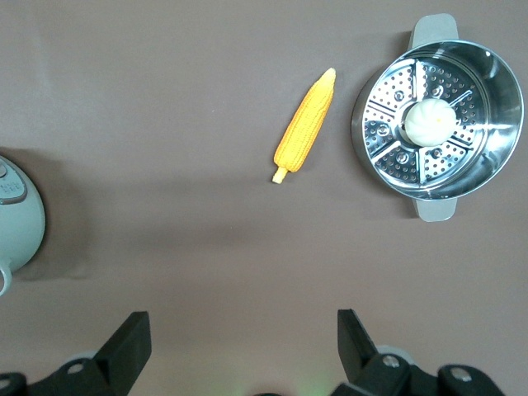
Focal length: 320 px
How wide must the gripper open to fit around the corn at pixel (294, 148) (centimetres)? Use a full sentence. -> Side to side, the width of the corn at pixel (294, 148) is about 4.8 centimetres.
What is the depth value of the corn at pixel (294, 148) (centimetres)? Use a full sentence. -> The camera is separated from the corn at pixel (294, 148) by 53.2 centimetres.
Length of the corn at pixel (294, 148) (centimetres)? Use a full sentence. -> The object referred to as the corn at pixel (294, 148) is roughly 20.8 centimetres long.
